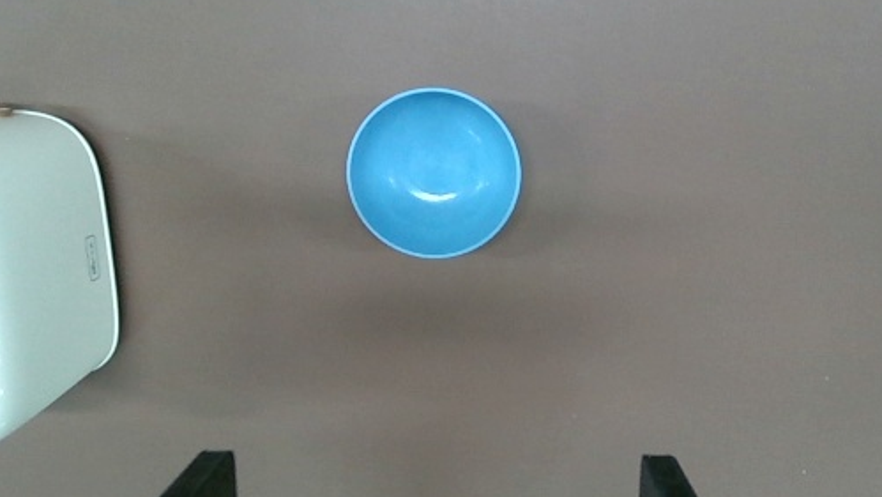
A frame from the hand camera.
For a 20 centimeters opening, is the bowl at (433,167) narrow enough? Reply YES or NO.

YES

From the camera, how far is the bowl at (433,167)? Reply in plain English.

From the lens, the bowl at (433,167) is about 57.3 centimeters away.

